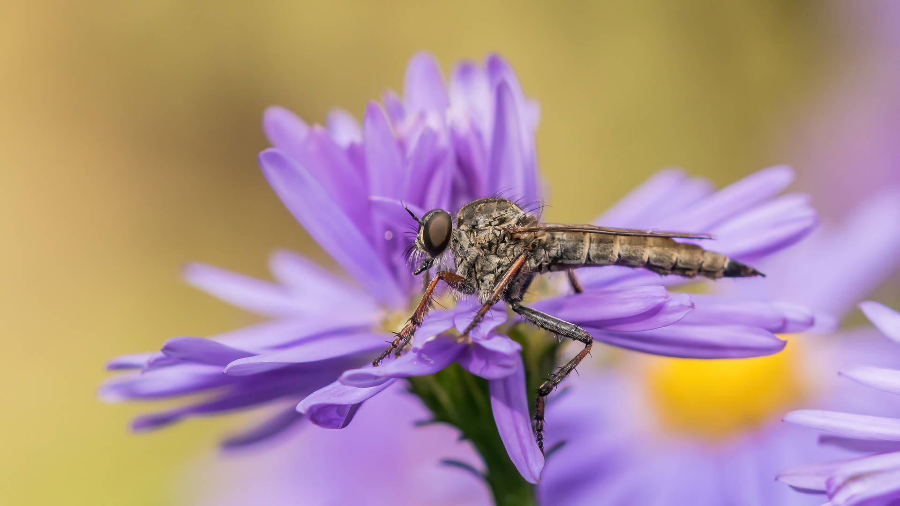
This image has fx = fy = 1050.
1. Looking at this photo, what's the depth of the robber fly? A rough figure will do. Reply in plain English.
The robber fly has a depth from the camera of 5 centimetres.
